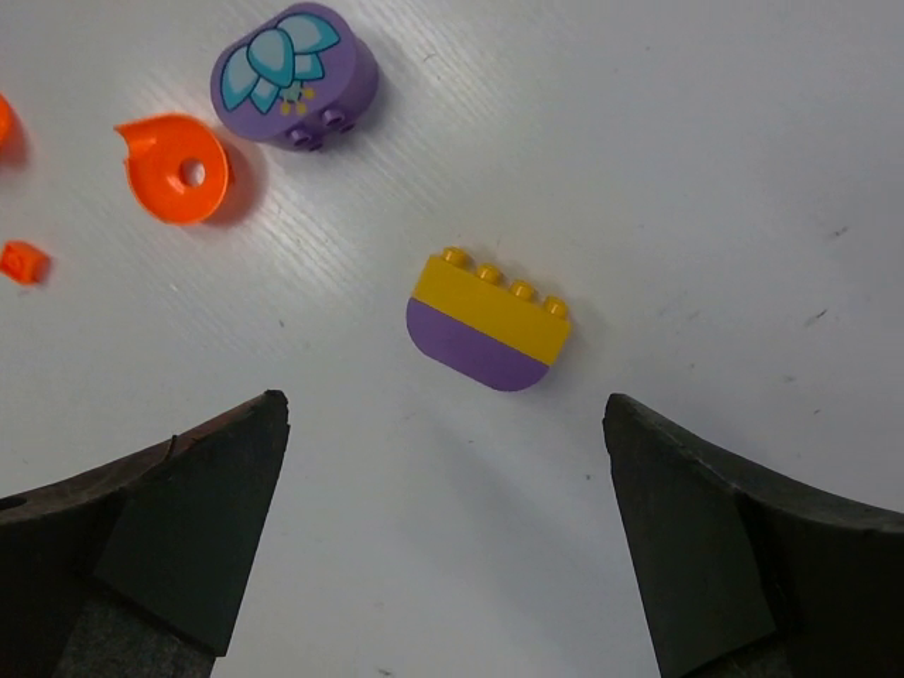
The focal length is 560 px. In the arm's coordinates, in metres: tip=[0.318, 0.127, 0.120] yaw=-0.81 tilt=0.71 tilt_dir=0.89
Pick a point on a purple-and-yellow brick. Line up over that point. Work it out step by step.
Purple-and-yellow brick: pixel (488, 331)
Spot straight below the gripper: (474, 349)
Error right in the image: about 0.005 m
Error up in the image: about 0.007 m
Image right, in the arm's axes = (cos(yaw), sin(yaw)) = (cos(-0.81), sin(-0.81)) = (0.689, -0.724)
Image up, in the arm's axes = (-sin(yaw), cos(yaw)) = (0.724, 0.689)
Move = error right * image right + error up * image up = 0.005 * (0.689, -0.724) + 0.007 * (0.724, 0.689) = (0.009, 0.001) m
Target = tip + move = (0.318, 0.127) + (0.009, 0.001) = (0.327, 0.128) m
Distance to move = sqrt(0.009^2 + 0.001^2) = 0.009 m
Already lined up (within 0.02 m)? 0.009 < 0.02, so yes
